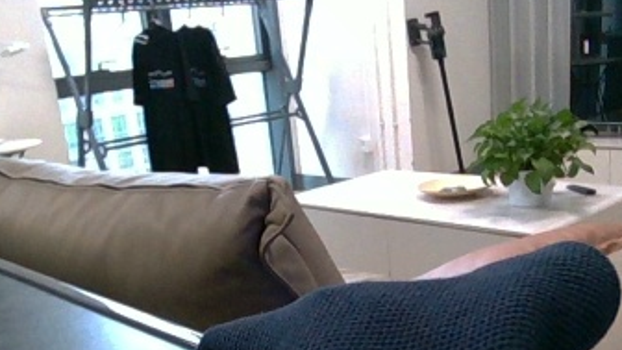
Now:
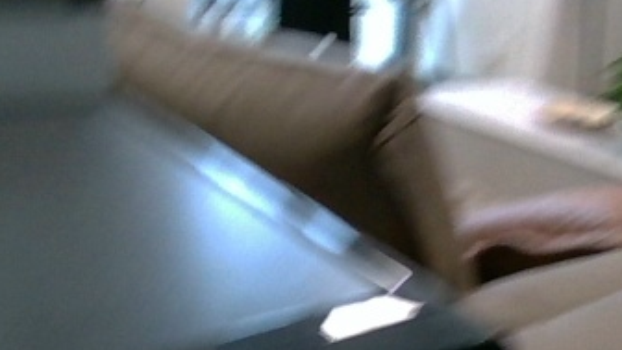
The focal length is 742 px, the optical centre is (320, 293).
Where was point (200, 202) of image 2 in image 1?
[93, 341]
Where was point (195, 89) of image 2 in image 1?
[75, 237]
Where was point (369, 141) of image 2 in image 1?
[256, 245]
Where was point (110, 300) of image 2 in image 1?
out of view
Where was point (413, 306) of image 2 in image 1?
out of view
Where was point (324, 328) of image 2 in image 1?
out of view
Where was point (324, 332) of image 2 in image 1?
out of view
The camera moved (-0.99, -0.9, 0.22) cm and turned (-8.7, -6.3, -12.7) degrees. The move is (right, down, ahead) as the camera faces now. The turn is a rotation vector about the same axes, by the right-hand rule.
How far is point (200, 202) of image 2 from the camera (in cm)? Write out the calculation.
Same point in image 1: (93, 341)
Lens distortion: small
Corrected for the turn = (93, 341) rotated by (8.7, 6.3, 12.7) degrees = (185, 188)
Shift in x = 185 - 200 = -15 px
Pixels from centre = 185 - 320 = -135 px
Depth = (focal length * move right - pixels from centre * move ahead) / shift = (742 * (-0.99) - (-135) * 0.22) / (-15) = (-734.58 - (-29.7)) / (-15) = -704.88 / (-15) = 47.0 cm
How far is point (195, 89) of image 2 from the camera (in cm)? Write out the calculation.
Same point in image 1: (75, 237)
Lens distortion: small
Corrected for the turn = (75, 237) rotated by (8.7, 6.3, 12.7) degrees = (187, 81)
Shift in x = 187 - 195 = -8 px, too small to triangulate
Estimated depth ~ 85.0 cm
